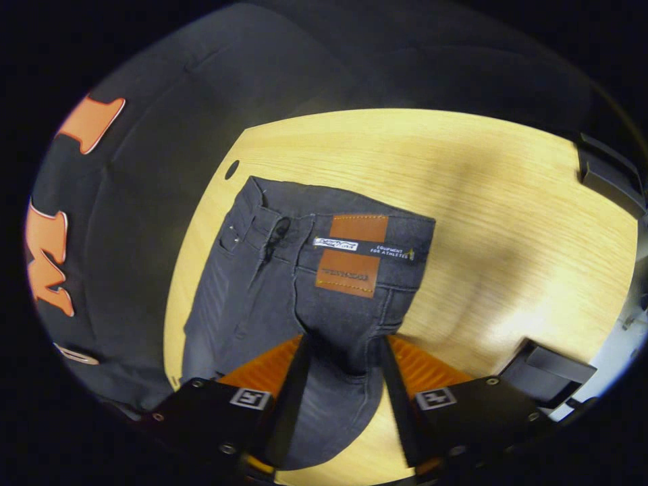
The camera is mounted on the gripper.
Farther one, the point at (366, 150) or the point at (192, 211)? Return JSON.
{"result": "point at (192, 211)"}
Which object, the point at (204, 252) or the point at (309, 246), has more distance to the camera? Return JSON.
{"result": "point at (204, 252)"}
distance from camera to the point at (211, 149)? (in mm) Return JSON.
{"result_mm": 493}
